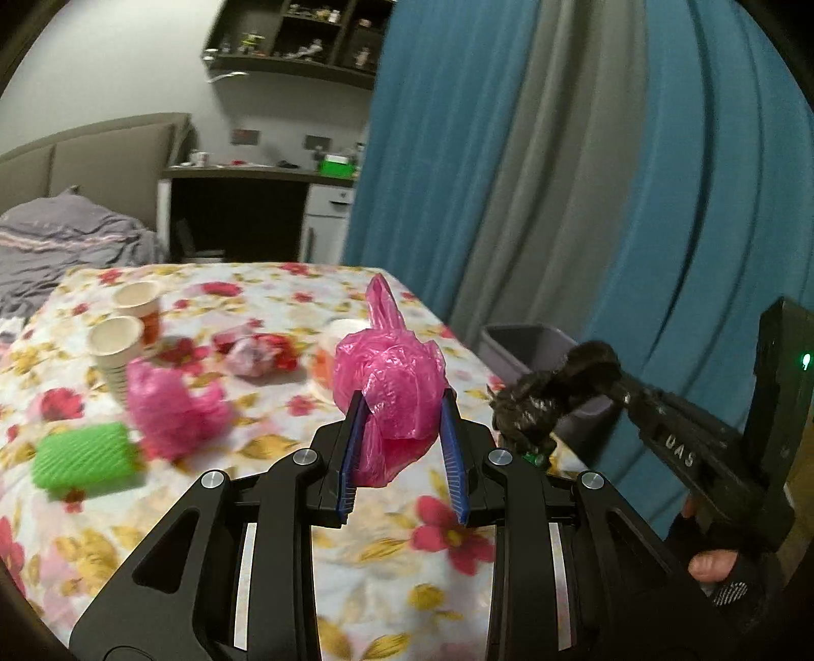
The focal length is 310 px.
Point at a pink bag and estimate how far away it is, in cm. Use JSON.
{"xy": [382, 361], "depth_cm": 11.4}
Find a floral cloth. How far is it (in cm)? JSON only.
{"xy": [402, 579], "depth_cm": 17.2}
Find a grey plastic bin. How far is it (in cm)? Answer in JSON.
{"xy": [547, 345], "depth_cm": 59.3}
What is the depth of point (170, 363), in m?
0.30
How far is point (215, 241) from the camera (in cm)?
140.6
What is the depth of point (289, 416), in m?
0.29
